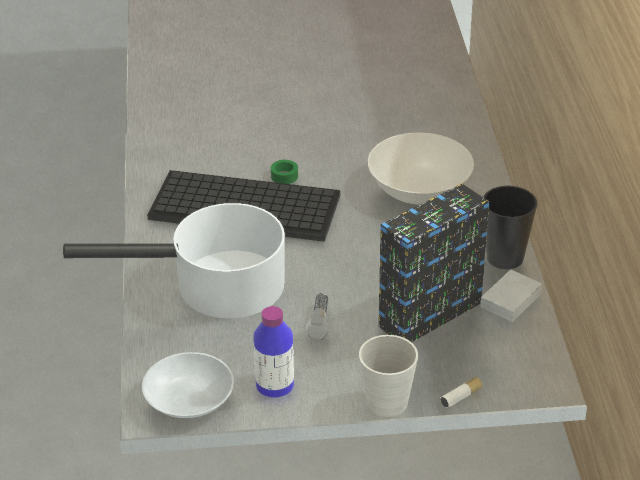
I'd like the distance from the camera to the box at (432, 263).
A. 1662 centimeters B. 213 centimeters C. 423 centimeters D. 838 centimeters
=> B. 213 centimeters
I'd like the distance from the camera to the spot at pixel (222, 265).
A. 42 centimeters B. 234 centimeters C. 132 centimeters D. 74 centimeters
=> B. 234 centimeters
I'd like the distance from the camera to the cup at (509, 225).
A. 127 centimeters B. 226 centimeters
=> B. 226 centimeters
I'd like the distance from the camera to the bottle at (273, 354).
A. 206 centimeters B. 470 centimeters C. 311 centimeters D. 711 centimeters
=> A. 206 centimeters
I'd like the distance from the camera to the spot at pixel (504, 234).
A. 484 centimeters B. 228 centimeters
=> B. 228 centimeters
I'd like the distance from the camera to the spot at pixel (423, 189).
A. 1866 centimeters B. 954 centimeters C. 250 centimeters D. 488 centimeters
=> C. 250 centimeters
